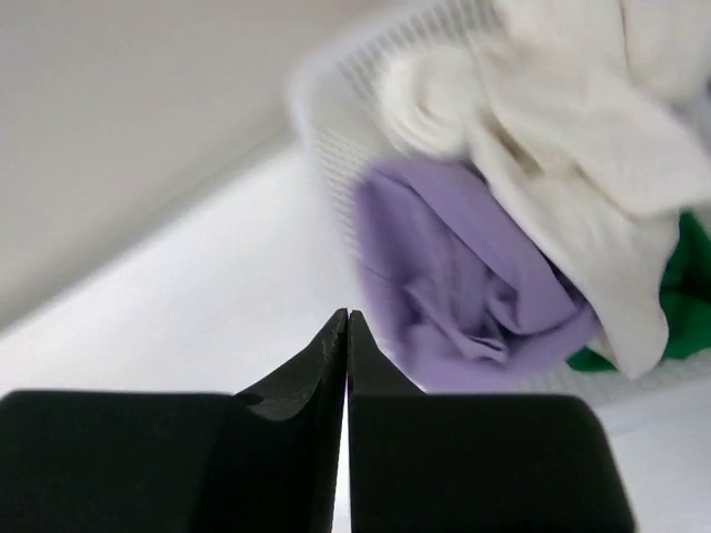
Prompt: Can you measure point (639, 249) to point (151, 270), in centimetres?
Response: About 53.5 cm.

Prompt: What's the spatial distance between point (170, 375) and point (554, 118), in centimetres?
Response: About 48.6 cm.

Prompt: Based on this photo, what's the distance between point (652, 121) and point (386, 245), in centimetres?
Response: About 19.3 cm.

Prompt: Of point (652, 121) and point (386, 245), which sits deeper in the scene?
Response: Point (386, 245).

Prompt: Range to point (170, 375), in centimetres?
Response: About 51.9 cm.

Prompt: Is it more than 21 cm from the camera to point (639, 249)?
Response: Yes.

